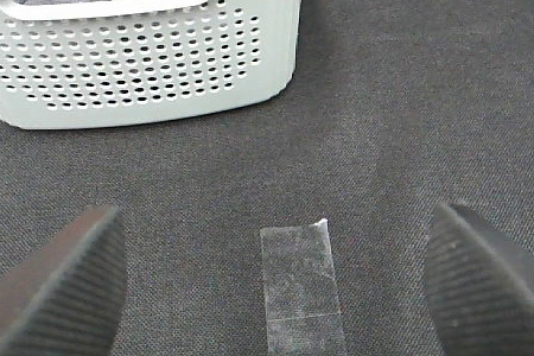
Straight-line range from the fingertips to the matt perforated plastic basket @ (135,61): 275 mm.
